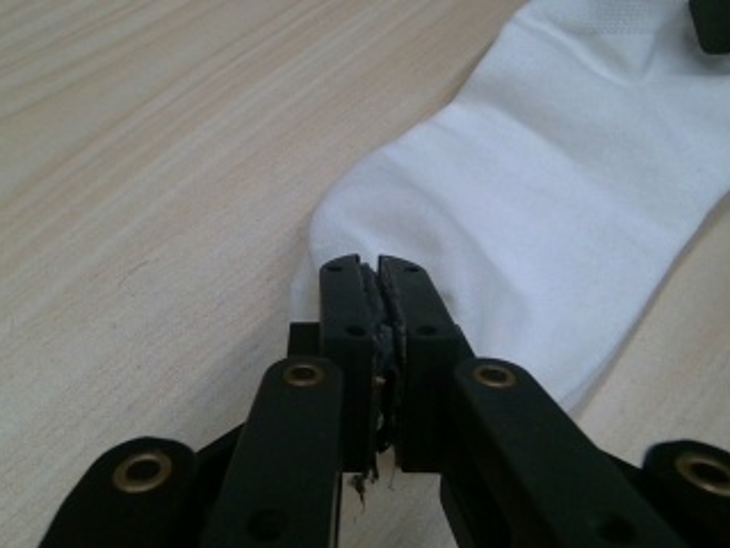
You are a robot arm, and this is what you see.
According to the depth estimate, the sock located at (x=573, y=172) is 0.146 meters from the camera.
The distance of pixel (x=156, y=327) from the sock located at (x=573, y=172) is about 0.122 meters.
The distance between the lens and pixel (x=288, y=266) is 0.135 meters.
